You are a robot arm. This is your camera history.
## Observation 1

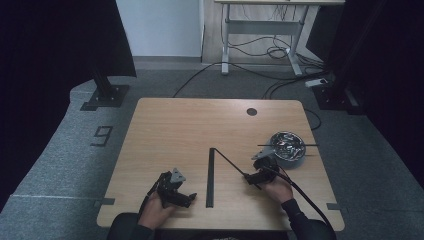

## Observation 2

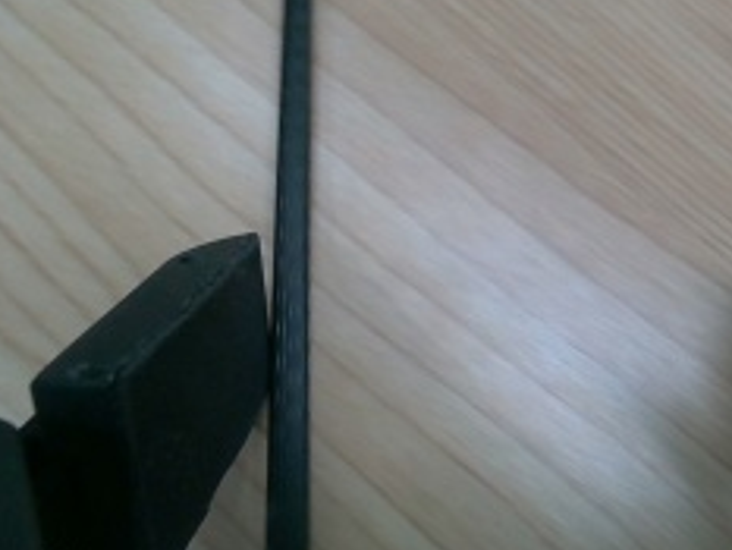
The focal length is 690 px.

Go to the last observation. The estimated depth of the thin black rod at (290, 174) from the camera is 11.4 centimetres.
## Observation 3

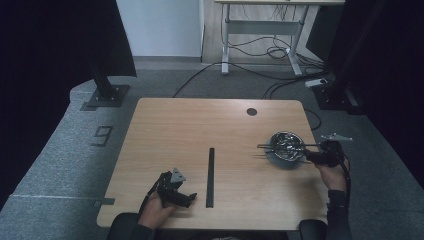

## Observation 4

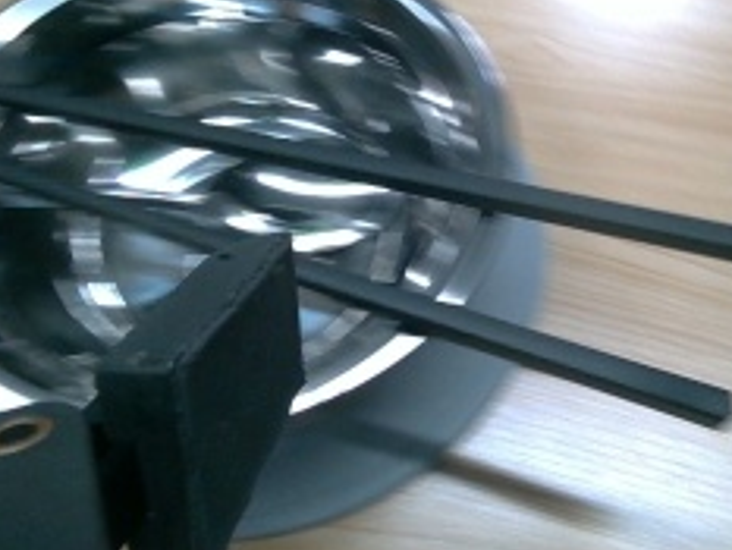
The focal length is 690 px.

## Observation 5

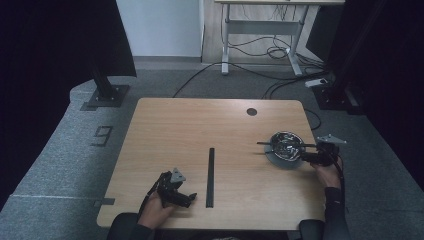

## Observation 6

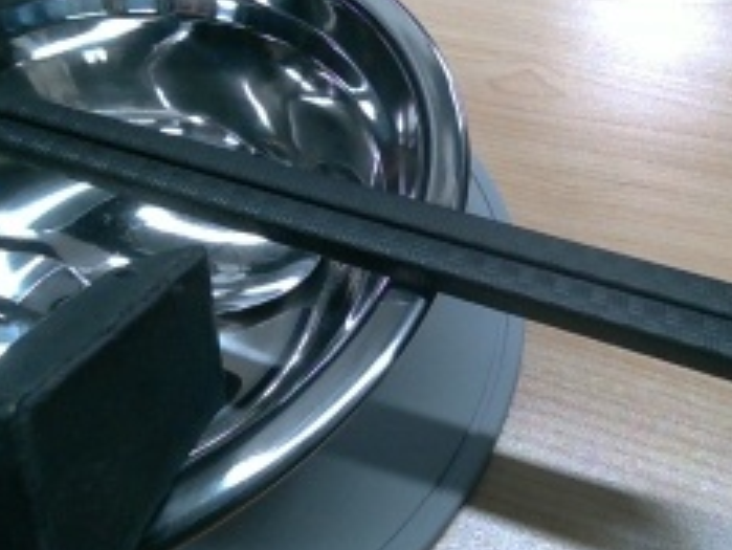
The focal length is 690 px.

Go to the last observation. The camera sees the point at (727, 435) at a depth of 13.0 centimetres.
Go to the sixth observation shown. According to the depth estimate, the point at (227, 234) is 13.5 centimetres from the camera.
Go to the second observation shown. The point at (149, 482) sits 6.8 centimetres from the camera.
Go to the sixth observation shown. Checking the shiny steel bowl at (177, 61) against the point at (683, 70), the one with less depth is the shiny steel bowl at (177, 61).
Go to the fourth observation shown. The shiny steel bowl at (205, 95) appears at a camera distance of 20.3 centimetres.
